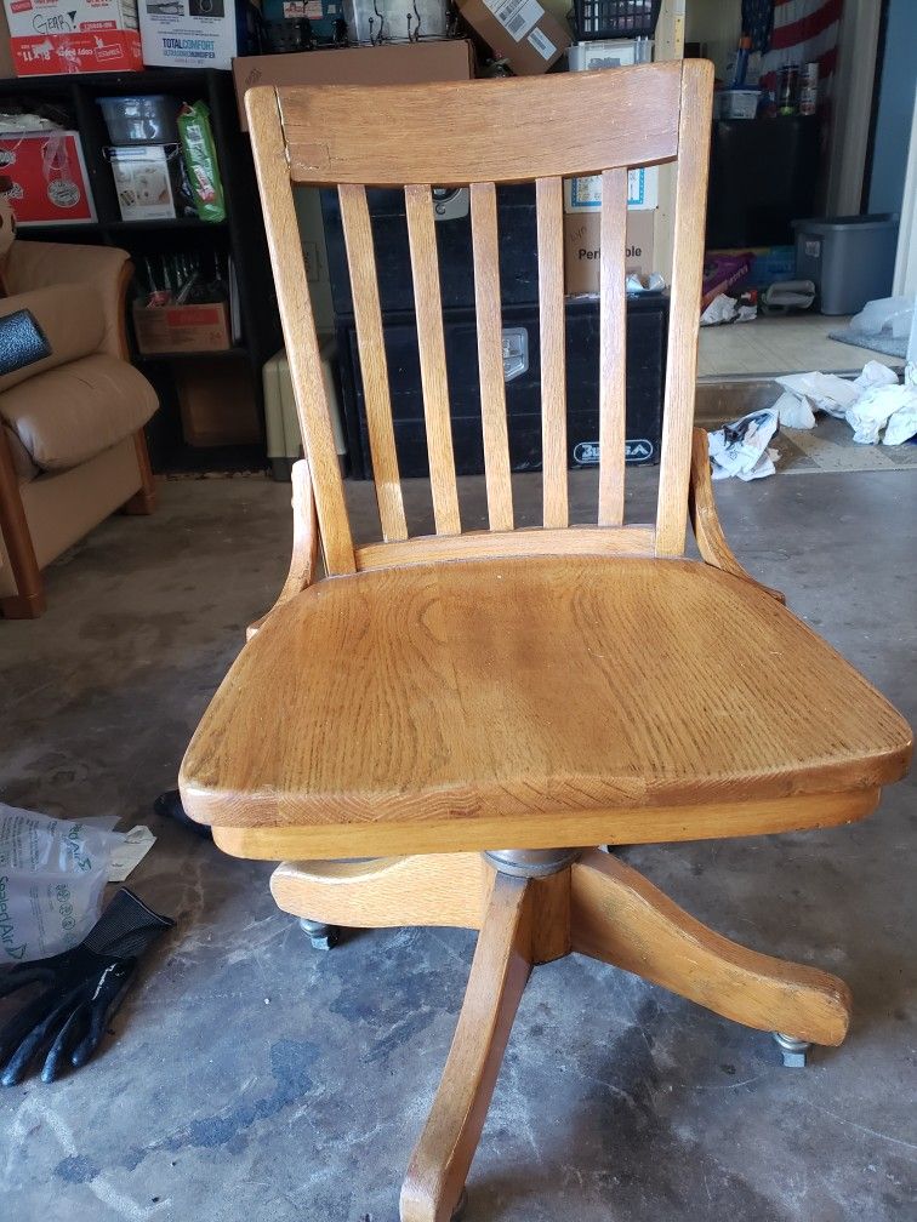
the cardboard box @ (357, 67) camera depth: 2.29 metres
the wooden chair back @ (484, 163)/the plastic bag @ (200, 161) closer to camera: the wooden chair back
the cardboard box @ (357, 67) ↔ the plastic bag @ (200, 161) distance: 0.35 metres
